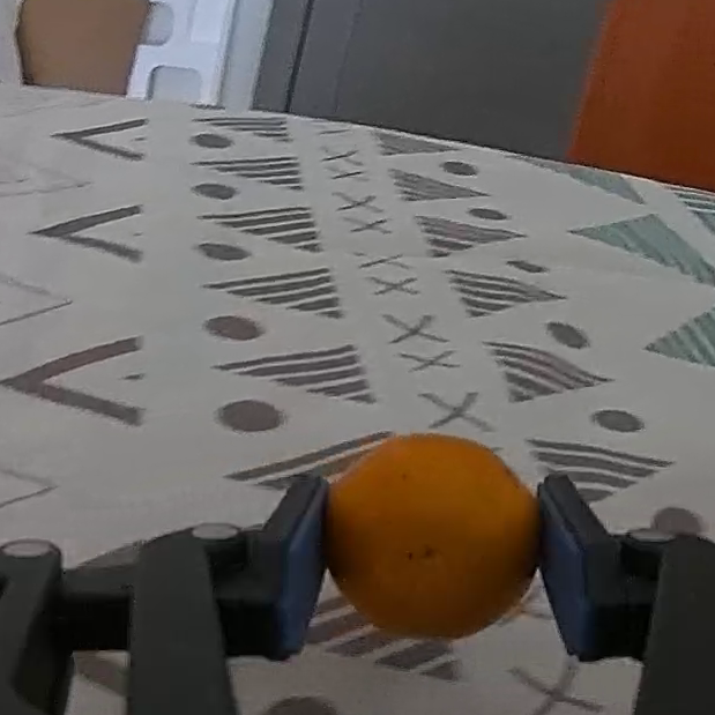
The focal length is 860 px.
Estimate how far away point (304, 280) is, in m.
0.309
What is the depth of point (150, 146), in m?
0.368
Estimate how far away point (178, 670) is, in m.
0.070
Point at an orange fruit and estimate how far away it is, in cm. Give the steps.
Position in the image: (431, 529)
Endpoints: (427, 636), (435, 434)
Apparent size = √((435 − 427)² + (636 − 434)²) = 202 px
Physical size ≈ 3.3 cm
Depth = focal length × physical size / apparent size = 860 × 3.3 / 202 = 14.0 cm
